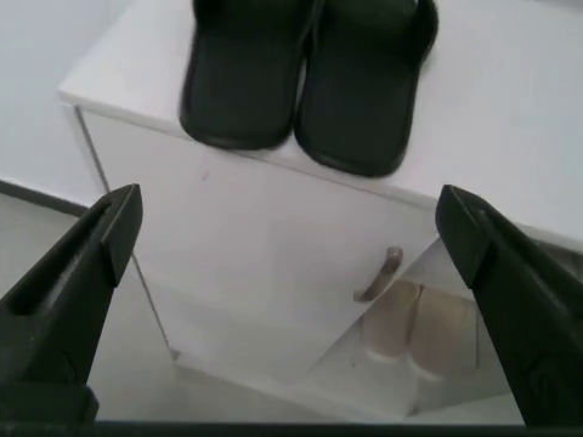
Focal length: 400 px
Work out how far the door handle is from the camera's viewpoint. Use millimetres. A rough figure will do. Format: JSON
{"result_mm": 349}

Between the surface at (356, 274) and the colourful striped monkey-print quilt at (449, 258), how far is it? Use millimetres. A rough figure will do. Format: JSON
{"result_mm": null}

